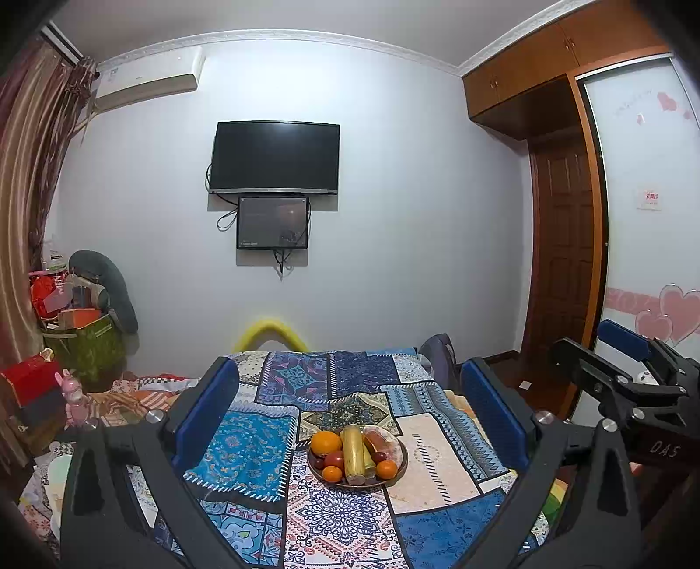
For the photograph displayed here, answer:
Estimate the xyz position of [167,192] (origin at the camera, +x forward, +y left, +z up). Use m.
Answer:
(1.243, 1.073, 0.525)

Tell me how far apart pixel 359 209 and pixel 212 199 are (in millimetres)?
868

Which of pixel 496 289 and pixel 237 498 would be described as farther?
pixel 496 289

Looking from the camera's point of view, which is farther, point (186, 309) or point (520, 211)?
point (520, 211)

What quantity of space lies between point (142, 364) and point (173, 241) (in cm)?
84.1

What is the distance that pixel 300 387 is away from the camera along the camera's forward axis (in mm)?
710

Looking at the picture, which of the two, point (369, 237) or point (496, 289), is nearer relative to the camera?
point (369, 237)

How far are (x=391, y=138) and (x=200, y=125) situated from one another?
1.217 m

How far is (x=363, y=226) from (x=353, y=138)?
0.561 m

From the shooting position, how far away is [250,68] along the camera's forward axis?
124.0 centimetres

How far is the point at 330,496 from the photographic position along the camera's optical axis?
34.6 centimetres

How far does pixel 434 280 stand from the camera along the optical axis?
177.0 cm

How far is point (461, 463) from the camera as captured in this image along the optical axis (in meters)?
0.414

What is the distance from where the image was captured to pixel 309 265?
153.5 centimetres

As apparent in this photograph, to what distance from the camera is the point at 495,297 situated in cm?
196.4

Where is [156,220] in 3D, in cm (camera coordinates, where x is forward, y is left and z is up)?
(124.5, 113.8, 35.8)

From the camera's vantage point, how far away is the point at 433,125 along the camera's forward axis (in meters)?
1.624
